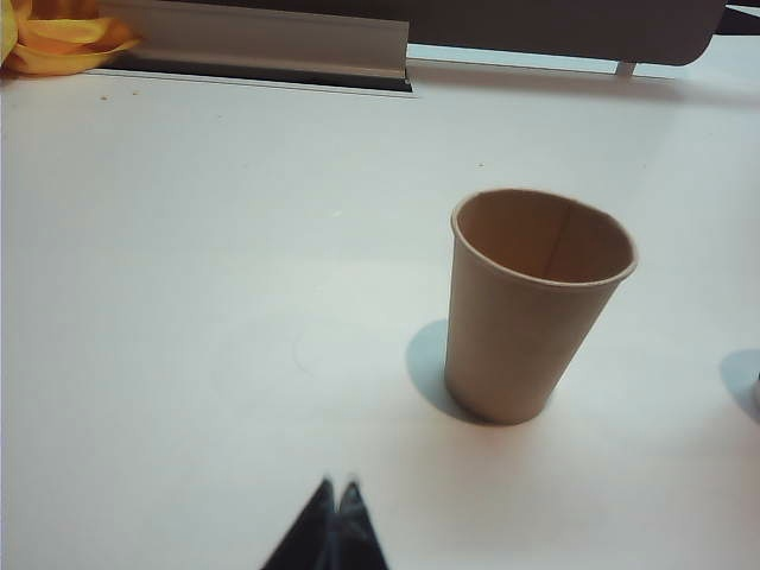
what's the side-to-side gap from the fingers to the tan cup at <542, 260>
Answer in mm.

81 right

What is the depth gap between the gripper fingertips and the tan cup at <542, 260>, along the approach direction only (mm)? Just the number.

171

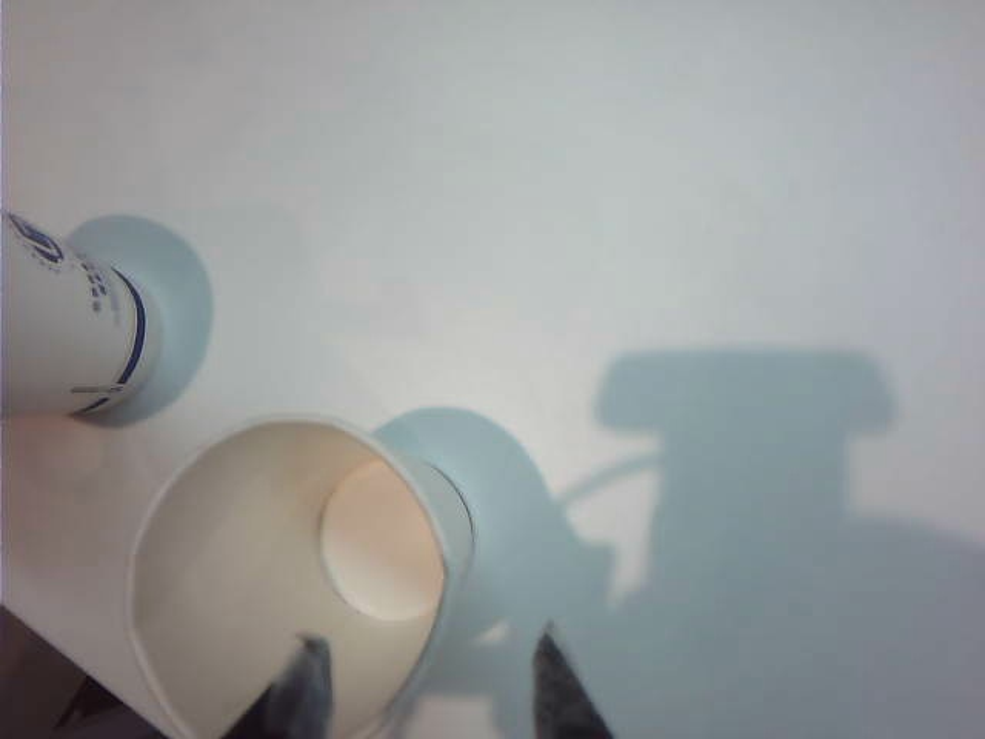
what's the side-to-side gap from the fingers to the white cup at <80, 324>
Answer in mm.

115 left

What is the depth gap between the gripper fingertips and the white cup at <80, 324>, along the approach direction only (mm)? Just the number.

115

